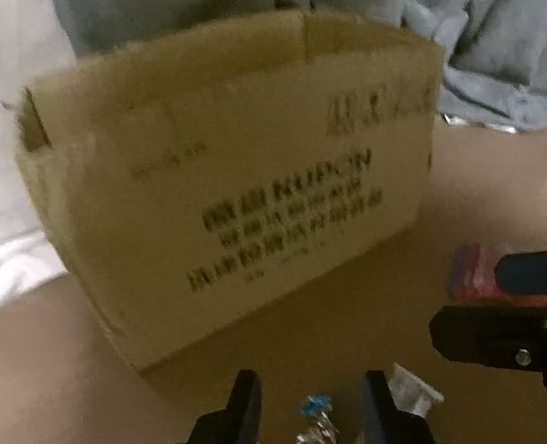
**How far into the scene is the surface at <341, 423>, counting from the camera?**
Roughly 7.2 inches

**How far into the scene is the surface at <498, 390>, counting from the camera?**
Roughly 7.2 inches

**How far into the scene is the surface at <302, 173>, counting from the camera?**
Roughly 7.9 inches

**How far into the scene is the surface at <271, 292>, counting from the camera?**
Roughly 9.6 inches

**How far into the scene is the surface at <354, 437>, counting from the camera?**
Roughly 6.8 inches

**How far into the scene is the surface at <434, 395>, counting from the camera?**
Roughly 7.2 inches

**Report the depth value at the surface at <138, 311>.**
Roughly 7.5 inches

